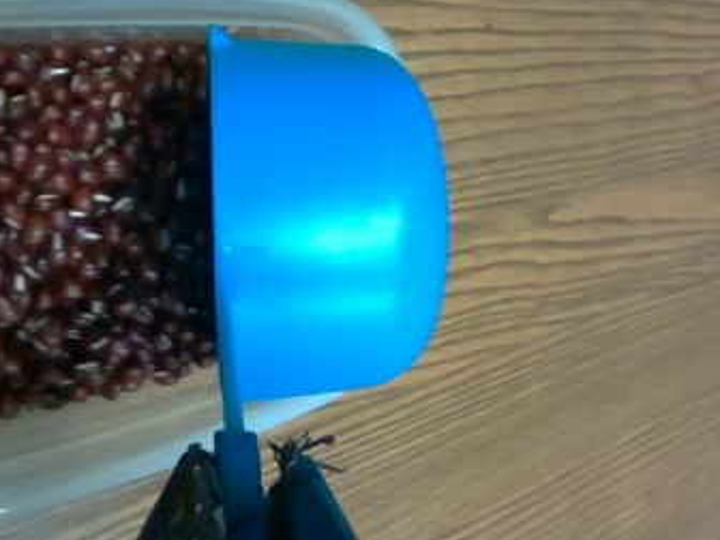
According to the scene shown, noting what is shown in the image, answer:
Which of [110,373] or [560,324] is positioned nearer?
[110,373]

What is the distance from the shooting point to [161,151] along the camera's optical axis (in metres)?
0.180

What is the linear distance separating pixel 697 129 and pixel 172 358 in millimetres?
387

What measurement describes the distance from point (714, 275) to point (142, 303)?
44.3 cm

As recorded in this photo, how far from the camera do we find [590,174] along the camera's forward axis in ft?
1.278

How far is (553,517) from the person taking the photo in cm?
43.9

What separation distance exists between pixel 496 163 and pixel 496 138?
0.040 ft

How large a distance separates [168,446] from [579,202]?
285 millimetres

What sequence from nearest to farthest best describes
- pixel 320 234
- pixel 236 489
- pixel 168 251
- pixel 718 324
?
pixel 236 489
pixel 320 234
pixel 168 251
pixel 718 324

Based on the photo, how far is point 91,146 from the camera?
0.168 metres

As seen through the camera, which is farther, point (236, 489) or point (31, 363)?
point (31, 363)

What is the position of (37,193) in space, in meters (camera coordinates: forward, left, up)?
(0.162, 0.079, 0.019)

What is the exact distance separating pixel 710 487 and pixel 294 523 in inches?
23.31

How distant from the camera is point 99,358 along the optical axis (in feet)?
0.570

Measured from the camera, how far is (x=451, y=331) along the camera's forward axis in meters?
0.343

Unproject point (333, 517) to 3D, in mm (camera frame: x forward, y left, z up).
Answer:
(73, 3, -25)

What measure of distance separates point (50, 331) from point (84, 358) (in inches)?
0.47

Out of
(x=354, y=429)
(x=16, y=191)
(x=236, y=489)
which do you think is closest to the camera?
(x=236, y=489)

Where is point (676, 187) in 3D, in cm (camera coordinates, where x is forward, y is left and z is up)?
(45.0, -19.1, 5.1)

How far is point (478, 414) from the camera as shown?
0.371m

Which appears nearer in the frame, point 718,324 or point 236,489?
point 236,489

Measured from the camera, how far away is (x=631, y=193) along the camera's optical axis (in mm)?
420

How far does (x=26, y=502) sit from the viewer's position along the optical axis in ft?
0.480
